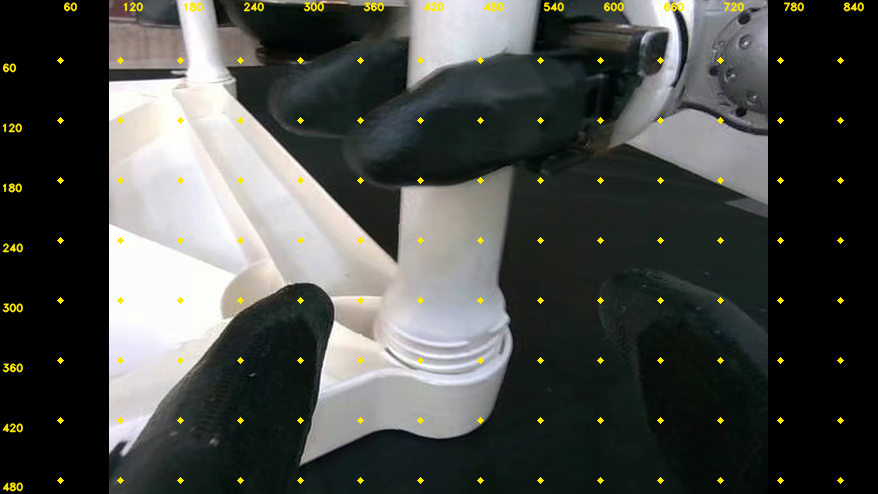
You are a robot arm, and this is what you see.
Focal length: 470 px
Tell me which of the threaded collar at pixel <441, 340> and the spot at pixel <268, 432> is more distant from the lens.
The threaded collar at pixel <441, 340>
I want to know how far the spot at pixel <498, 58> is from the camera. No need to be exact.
12 centimeters
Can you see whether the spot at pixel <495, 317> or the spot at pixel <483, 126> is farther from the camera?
The spot at pixel <495, 317>
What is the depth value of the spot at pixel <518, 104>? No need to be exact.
12 centimeters
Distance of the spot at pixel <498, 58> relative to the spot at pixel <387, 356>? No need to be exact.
13 centimeters
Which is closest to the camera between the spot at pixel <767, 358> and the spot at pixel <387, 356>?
The spot at pixel <767, 358>
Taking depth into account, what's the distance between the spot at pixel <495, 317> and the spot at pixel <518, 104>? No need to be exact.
10 centimeters
